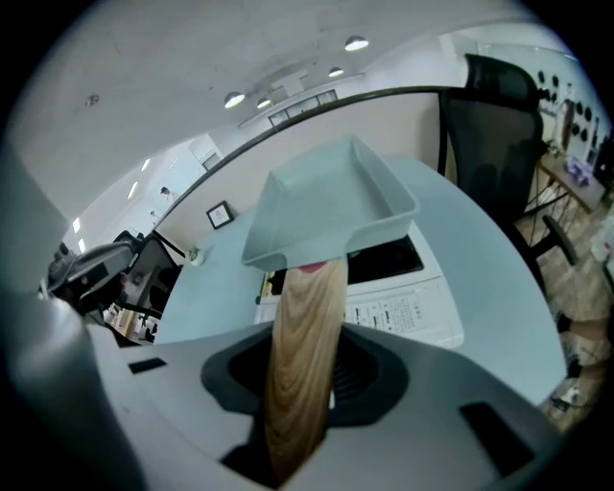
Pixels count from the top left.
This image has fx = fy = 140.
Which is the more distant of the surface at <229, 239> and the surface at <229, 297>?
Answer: surface at <229, 239>
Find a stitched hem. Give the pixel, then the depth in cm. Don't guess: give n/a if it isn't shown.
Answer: n/a
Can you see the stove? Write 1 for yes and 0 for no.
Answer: 1
